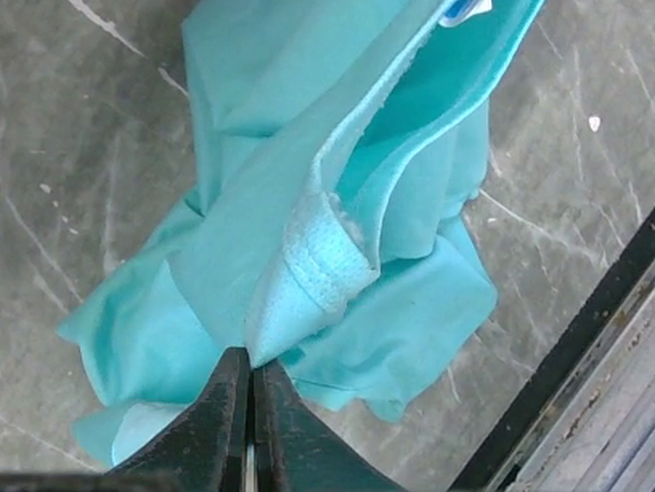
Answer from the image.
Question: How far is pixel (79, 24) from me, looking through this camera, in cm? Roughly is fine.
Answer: The camera is 38 centimeters from pixel (79, 24).

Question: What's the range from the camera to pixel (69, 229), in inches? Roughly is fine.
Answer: 14 inches.

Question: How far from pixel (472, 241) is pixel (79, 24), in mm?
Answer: I'd say 287 millimeters.

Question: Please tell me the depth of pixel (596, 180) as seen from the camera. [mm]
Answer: 460 millimeters.

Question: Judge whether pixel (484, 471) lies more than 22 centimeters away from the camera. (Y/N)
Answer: Y

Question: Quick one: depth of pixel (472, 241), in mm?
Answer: 434 millimeters.

